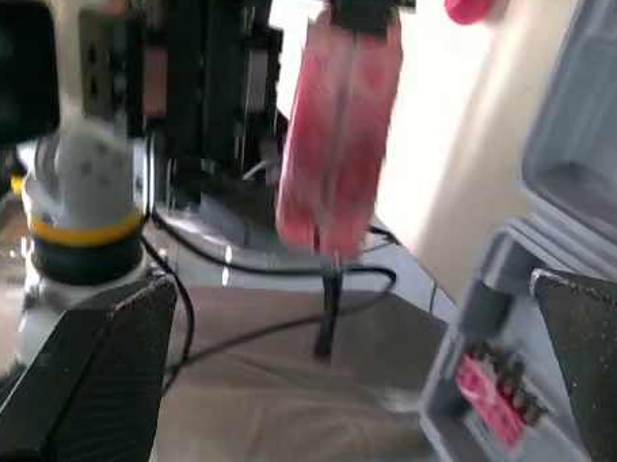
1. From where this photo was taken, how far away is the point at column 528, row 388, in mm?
217mm.
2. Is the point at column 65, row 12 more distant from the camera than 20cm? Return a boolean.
false
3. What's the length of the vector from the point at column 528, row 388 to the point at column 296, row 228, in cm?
I get 14.8cm.
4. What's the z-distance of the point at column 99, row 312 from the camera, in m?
The camera is 0.073m from the point at column 99, row 312.
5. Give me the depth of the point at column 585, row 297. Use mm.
It's about 83mm away.
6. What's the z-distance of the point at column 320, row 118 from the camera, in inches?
Roughly 4.5in.
